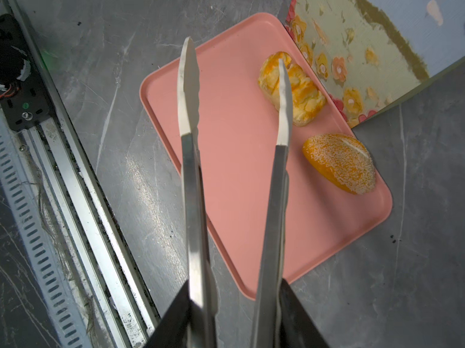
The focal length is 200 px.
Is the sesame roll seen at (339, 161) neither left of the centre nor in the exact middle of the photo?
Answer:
Yes.
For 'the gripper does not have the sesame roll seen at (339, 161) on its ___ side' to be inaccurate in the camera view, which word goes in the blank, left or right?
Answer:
Right.
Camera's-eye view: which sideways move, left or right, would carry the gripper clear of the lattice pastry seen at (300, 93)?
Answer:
Left.
